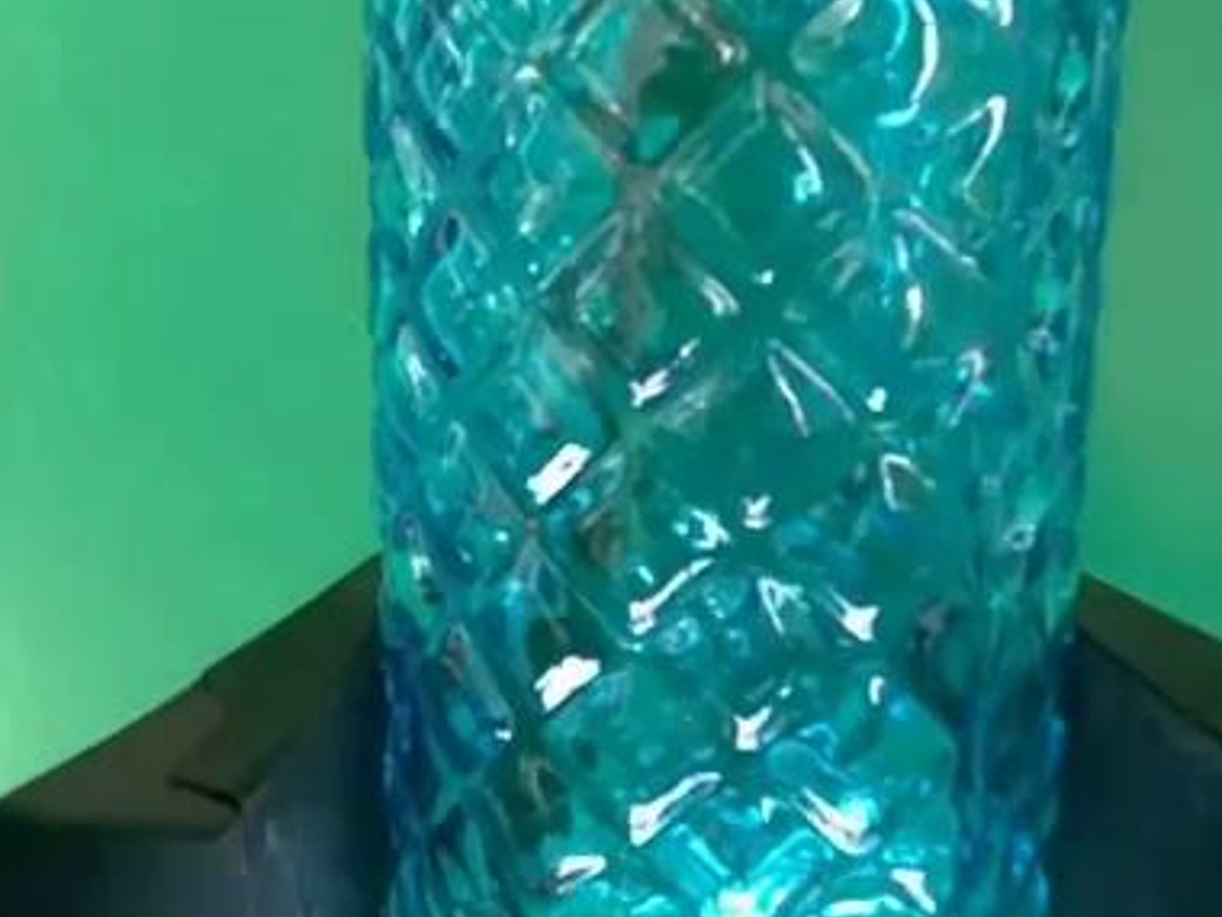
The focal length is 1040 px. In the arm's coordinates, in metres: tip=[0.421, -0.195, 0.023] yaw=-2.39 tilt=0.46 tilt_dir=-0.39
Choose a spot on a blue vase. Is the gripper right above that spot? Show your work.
Blue vase: at (744, 56)
Going straight down, the gripper lands at: (668, 594)
Offset right in the image ≈ 0.010 m
Offset up in the image ≈ 0.037 m
Image right, in the arm's axes = (cos(yaw), sin(yaw)) = (cos(-2.39), sin(-2.39)) = (-0.731, -0.683)
Image up, in the arm's axes = (-sin(yaw), cos(yaw)) = (0.683, -0.731)
Move = offset right * image right + offset up * image up = 0.010 * (-0.731, -0.683) + 0.037 * (0.683, -0.731) = (0.018, -0.034) m
Goal = tip + move = (0.421, -0.195) + (0.018, -0.034) = (0.439, -0.229) m
Length of the move = sqrt(0.018^2 + (-0.034)^2) = 0.038 m
Lined up (within 0.02 m)? 0.038 >= 0.02, so no
